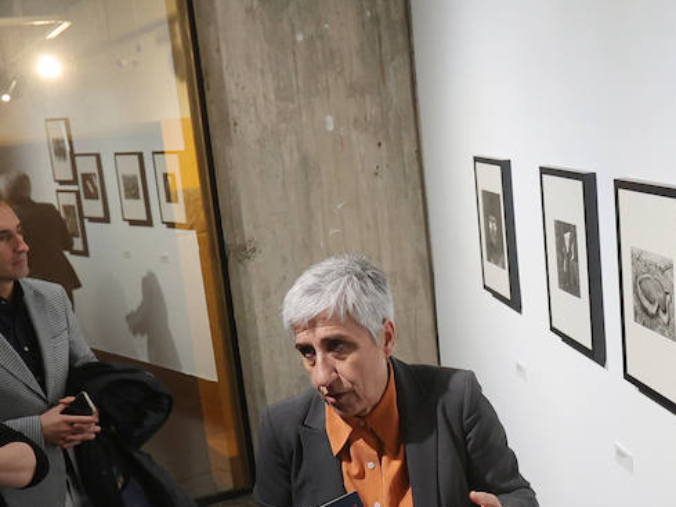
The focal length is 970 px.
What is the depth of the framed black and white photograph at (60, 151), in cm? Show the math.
Endpoints: (56, 118), (66, 185)
Real size ≈ 34.4 cm
Apparent size = √((66 − 56)² + (185 − 118)²) = 68 px
Distance from the camera = focal length × real size ÷ apparent size = 970 × 34.4 ÷ 68 = 490.7 cm
